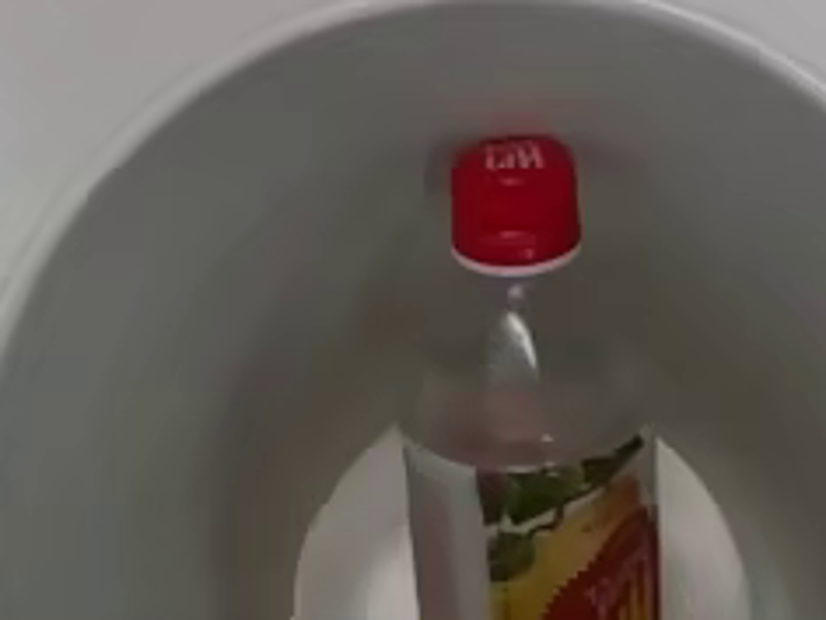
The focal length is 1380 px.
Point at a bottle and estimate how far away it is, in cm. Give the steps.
Pixel: (533, 537)
Edges: (409, 508), (653, 492)
Apparent size = √((653 - 409)² + (508 - 492)²) = 245 px
Physical size ≈ 6.3 cm
Distance = focal length · physical size / apparent size = 1380 · 6.3 / 245 = 35.5 cm
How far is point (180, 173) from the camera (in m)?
0.308
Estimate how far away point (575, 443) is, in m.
0.338
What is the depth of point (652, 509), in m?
0.363
